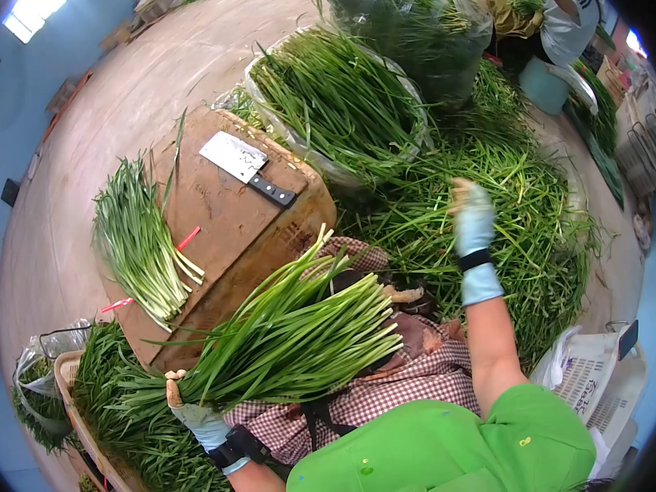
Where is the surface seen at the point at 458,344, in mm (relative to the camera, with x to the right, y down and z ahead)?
(253, 187, 409)

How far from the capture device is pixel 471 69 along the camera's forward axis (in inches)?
24.57

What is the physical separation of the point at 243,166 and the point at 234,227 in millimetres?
122

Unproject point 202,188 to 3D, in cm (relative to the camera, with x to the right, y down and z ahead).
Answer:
(-25.5, -11.8, 45.8)

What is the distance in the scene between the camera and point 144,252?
40.9 centimetres

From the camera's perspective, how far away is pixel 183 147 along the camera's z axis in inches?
19.73

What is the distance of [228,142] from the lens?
0.471m

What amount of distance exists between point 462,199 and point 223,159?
0.455 metres

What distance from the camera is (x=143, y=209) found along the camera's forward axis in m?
0.442

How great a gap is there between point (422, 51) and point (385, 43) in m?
0.124

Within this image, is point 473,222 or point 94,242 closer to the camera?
point 473,222

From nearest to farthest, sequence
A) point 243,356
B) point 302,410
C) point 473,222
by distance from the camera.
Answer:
point 243,356
point 473,222
point 302,410

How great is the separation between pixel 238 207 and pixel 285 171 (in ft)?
0.357

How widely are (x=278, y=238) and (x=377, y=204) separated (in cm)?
31.6

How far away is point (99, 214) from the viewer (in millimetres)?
488

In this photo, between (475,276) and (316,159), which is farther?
(316,159)

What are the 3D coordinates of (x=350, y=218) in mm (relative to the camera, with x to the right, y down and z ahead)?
(57, -71, 641)

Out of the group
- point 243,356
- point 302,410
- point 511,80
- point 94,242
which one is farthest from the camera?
point 511,80

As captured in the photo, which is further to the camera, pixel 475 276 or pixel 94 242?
pixel 94 242

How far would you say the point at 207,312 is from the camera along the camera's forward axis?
43.4 cm

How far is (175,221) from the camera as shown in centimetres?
45.3

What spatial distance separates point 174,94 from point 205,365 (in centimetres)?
157.6

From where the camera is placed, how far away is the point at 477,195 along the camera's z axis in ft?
1.135
